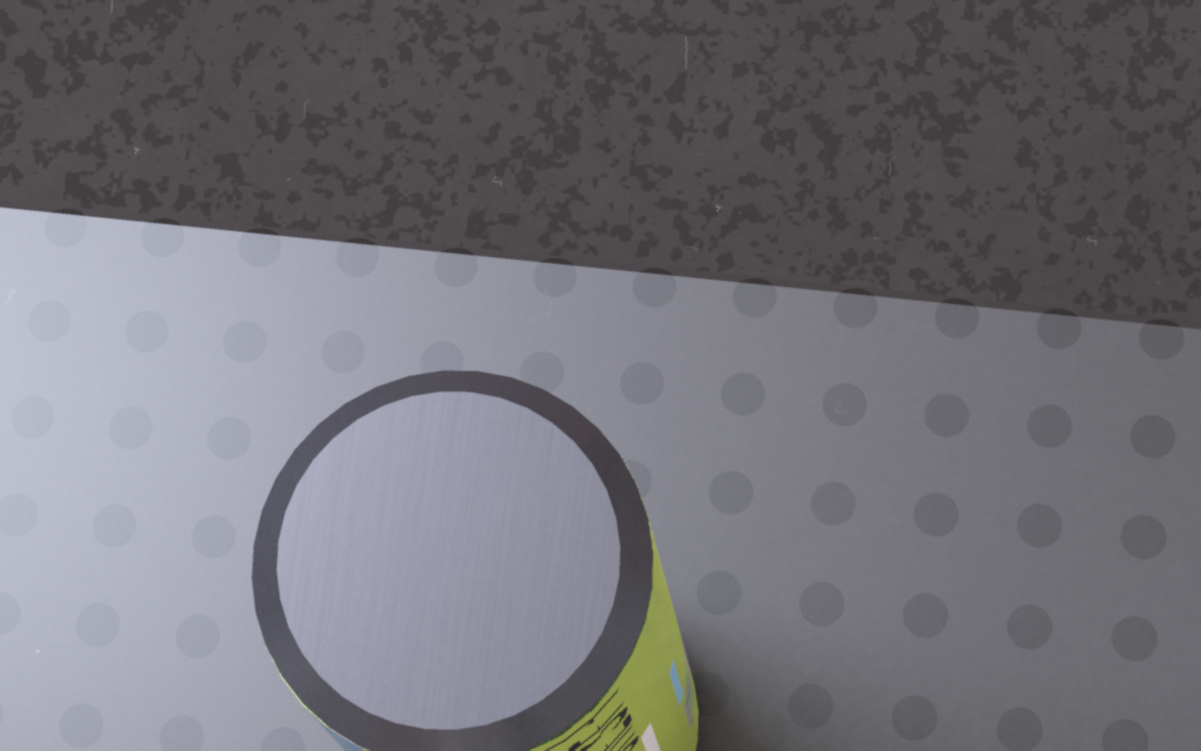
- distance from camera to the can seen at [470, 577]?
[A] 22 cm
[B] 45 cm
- B
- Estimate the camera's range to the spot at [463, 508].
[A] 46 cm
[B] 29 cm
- A
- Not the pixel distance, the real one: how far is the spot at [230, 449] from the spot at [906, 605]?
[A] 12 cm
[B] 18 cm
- A
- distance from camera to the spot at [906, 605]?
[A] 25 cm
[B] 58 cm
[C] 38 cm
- B
